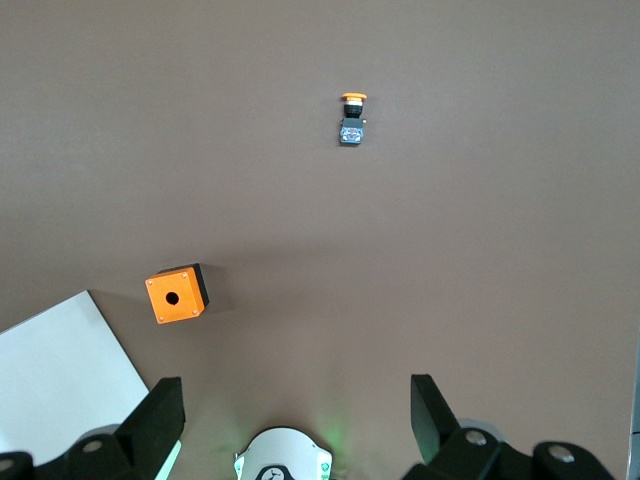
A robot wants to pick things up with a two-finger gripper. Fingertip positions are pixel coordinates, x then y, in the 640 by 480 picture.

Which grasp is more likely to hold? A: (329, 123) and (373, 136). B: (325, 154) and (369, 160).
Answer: A

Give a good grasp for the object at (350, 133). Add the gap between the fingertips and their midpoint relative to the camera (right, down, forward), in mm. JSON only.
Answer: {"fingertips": [[336, 117], [369, 121]], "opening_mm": 53, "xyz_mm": [50, -198, 627]}

